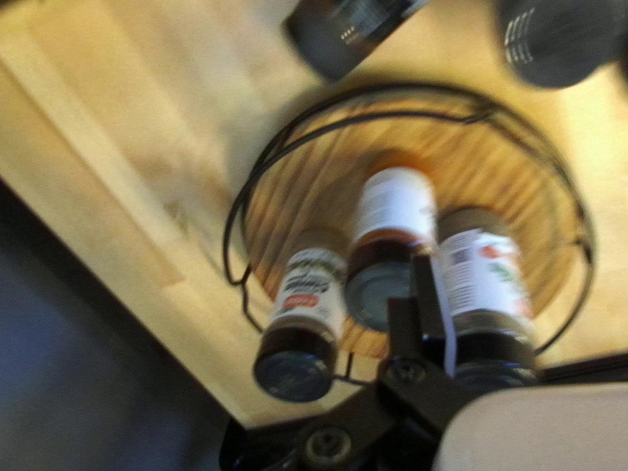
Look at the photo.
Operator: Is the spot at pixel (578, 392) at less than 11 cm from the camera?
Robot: Yes
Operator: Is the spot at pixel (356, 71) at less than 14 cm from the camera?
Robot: No
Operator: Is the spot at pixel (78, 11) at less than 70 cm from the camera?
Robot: Yes
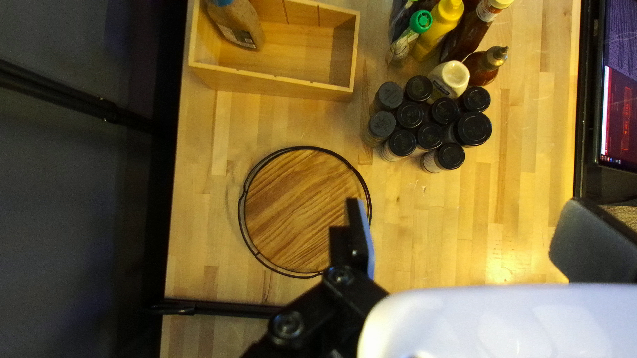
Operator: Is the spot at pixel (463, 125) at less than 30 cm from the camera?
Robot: No
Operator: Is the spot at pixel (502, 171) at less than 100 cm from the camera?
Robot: Yes
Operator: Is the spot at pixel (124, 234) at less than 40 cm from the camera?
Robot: No
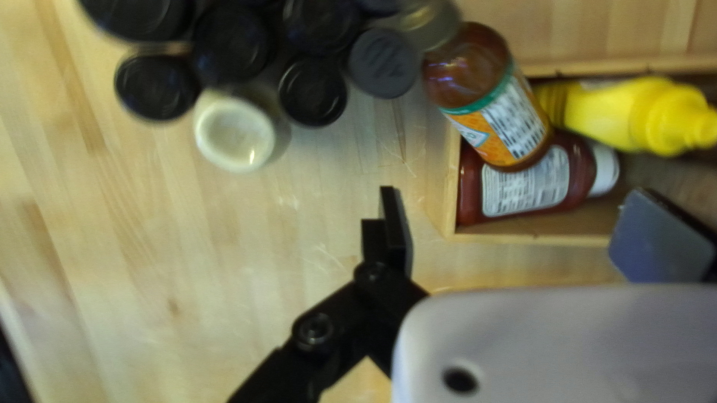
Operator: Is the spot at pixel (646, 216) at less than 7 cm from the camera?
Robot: No
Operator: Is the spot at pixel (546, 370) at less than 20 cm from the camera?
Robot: Yes
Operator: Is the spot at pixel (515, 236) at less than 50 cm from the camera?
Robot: Yes
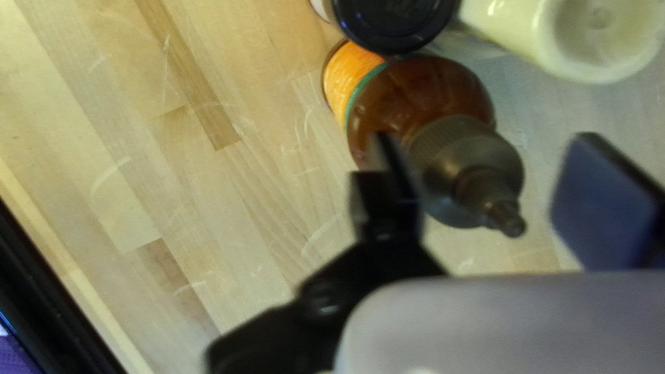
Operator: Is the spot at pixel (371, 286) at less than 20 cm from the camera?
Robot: Yes
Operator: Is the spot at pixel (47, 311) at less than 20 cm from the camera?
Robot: No
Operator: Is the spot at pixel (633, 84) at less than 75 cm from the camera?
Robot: Yes
